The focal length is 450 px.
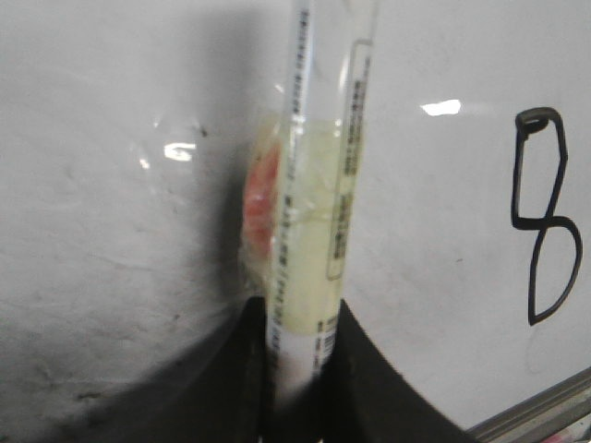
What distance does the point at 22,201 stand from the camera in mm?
84

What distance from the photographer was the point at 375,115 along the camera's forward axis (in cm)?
11.8

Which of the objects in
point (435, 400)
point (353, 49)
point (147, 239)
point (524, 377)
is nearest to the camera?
point (353, 49)

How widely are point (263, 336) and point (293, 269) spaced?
0.017 meters

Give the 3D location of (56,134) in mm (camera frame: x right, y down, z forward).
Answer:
(-44, -13, 84)

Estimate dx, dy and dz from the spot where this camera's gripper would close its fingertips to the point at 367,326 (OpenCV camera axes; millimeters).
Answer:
(22, 4, 22)

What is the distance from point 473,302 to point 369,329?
0.162 ft

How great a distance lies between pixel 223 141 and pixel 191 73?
16mm

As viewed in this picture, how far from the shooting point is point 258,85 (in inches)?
3.92

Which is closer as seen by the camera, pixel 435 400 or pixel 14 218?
pixel 14 218

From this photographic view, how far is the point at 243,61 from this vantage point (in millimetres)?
96

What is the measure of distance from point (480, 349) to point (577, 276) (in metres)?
0.067

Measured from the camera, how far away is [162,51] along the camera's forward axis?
0.088m

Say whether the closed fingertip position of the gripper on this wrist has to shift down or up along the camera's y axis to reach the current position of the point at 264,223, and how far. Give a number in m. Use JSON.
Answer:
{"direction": "up", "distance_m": 0.029}

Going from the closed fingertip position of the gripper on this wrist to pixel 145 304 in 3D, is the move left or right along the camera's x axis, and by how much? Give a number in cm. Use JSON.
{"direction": "left", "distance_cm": 3.3}

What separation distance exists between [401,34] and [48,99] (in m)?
0.081

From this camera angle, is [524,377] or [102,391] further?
[524,377]

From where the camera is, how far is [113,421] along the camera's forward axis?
10.7cm

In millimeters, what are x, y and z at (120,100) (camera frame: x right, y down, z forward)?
(-33, -20, 87)

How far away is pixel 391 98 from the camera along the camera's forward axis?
0.389 ft

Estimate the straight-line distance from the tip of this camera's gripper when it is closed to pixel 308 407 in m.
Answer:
0.028

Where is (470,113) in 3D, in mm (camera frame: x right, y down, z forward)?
(52, -27, 138)

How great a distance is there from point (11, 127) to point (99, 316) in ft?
0.136

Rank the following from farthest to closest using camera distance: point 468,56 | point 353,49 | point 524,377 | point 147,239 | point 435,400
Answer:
point 524,377 → point 435,400 → point 468,56 → point 147,239 → point 353,49

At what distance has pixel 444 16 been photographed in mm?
120

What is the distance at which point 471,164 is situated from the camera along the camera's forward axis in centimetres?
14.5

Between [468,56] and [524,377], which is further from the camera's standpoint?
[524,377]
